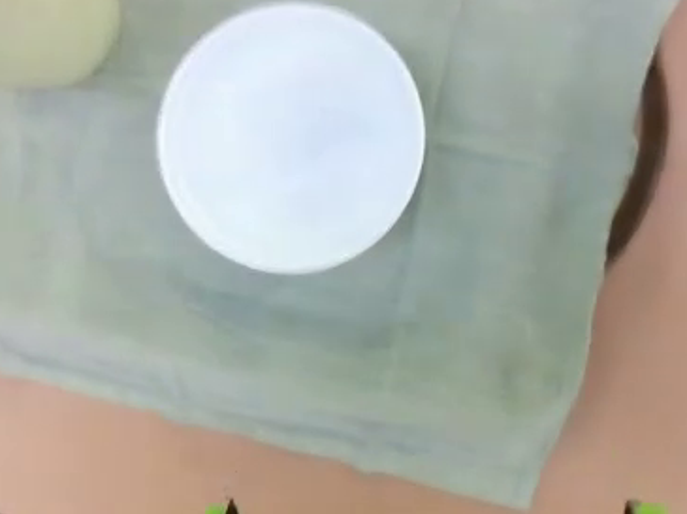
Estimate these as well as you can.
Question: Relative to the camera, is the spot at pixel x=91, y=430 farther off than the spot at pixel x=217, y=2? (Y/N)
Answer: Y

Question: Does the camera see the spot at pixel x=590, y=55 at a greater distance than the spot at pixel x=78, y=219? (Y/N)
Answer: N

Question: what depth is the spot at pixel x=81, y=238 at
Give it in centimeters. Leave out the unit.
Answer: 35.7

Question: please estimate depth for the spot at pixel x=671, y=266
Give it in centimeters. Leave out the unit.
Answer: 32.8

Question: Say the depth of the spot at pixel x=473, y=14. Give it in centimeters. Leave out the unit.
Answer: 31.4

Question: Please determine how far apart the spot at pixel x=671, y=266 and the spot at pixel x=590, y=55 are. Give it in centimeters. Leave out the unit.
Answer: 11.7

